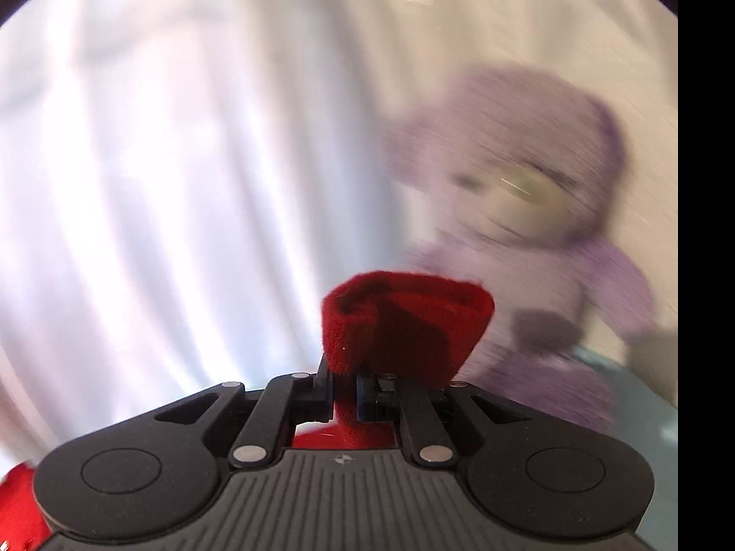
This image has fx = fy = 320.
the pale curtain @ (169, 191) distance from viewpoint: 13.2 inches
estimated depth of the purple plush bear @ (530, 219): 8.3 inches
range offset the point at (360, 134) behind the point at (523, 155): 9.0 inches
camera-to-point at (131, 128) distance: 11.4 inches
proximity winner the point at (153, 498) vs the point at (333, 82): the point at (153, 498)
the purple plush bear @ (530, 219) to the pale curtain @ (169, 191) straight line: 15.2 inches
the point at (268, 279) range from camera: 16.5 inches
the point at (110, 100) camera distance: 10.3 inches
